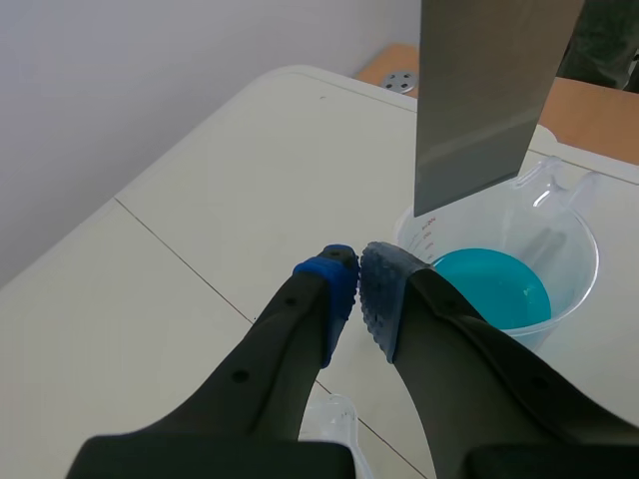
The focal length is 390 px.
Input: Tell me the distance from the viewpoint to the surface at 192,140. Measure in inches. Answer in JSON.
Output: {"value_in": 19.1}
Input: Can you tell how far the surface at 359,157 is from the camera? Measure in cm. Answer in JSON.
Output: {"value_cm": 39.3}
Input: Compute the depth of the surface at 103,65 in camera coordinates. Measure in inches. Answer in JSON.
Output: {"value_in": 20.2}
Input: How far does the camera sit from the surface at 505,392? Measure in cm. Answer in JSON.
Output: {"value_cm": 5.7}
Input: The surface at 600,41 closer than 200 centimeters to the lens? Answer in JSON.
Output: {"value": true}
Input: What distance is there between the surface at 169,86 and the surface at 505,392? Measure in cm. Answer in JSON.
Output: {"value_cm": 64.6}
